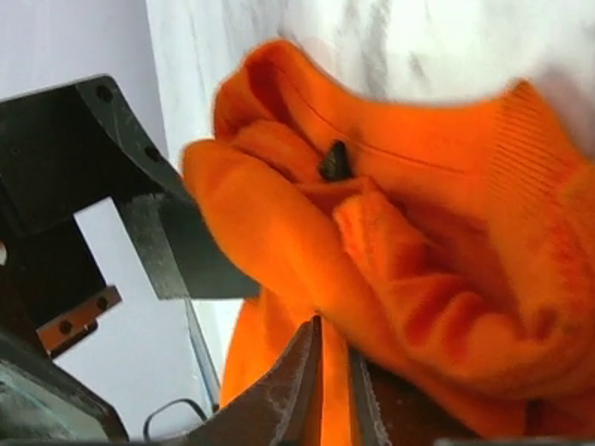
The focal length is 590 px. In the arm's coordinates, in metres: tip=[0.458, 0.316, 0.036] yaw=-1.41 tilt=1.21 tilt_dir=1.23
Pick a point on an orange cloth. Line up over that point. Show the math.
Orange cloth: pixel (479, 258)
Spot straight below the gripper: (407, 318)
Error right in the picture ≈ 0.037 m
Error up in the picture ≈ 0.034 m
Picture right, in the arm's axes = (cos(yaw), sin(yaw)) = (cos(-1.41), sin(-1.41)) = (0.160, -0.987)
Picture up, in the arm's axes = (-sin(yaw), cos(yaw)) = (0.987, 0.160)
Move = error right * picture right + error up * picture up = 0.037 * (0.160, -0.987) + 0.034 * (0.987, 0.160) = (0.039, -0.031) m
Target = tip + move = (0.458, 0.316) + (0.039, -0.031) = (0.497, 0.285) m
Distance to move = sqrt(0.039^2 + (-0.031)^2) = 0.050 m
Lined up to begin with (within 0.02 m)? 0.050 >= 0.02, so no
